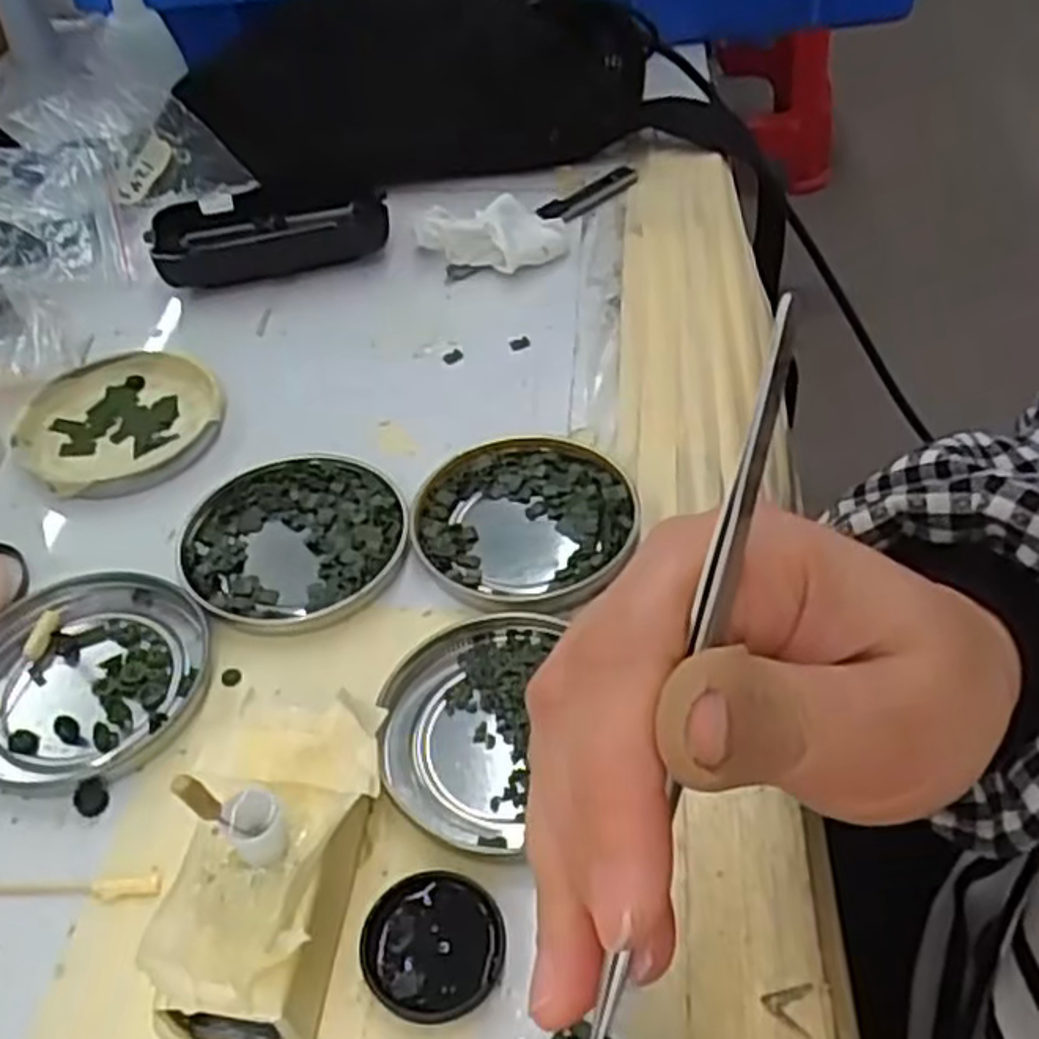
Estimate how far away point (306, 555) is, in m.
0.347
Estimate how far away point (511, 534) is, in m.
0.348
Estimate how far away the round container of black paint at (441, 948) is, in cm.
25.2
